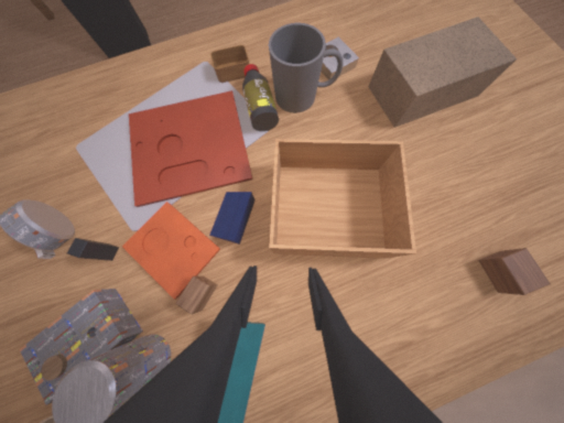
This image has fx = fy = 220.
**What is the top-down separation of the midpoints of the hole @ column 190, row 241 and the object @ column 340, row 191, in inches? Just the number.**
9.8

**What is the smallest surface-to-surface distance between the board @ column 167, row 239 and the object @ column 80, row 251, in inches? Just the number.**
0.4

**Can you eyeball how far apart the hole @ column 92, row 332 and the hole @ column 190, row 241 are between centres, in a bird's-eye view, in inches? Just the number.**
6.8

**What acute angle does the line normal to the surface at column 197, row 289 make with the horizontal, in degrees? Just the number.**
89

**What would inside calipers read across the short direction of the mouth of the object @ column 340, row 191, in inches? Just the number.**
6.1

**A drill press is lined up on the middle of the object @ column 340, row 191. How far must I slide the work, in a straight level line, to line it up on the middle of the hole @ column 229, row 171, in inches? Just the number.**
7.7

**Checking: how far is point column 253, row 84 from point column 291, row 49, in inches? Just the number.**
3.7

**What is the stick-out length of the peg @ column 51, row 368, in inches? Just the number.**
0.3

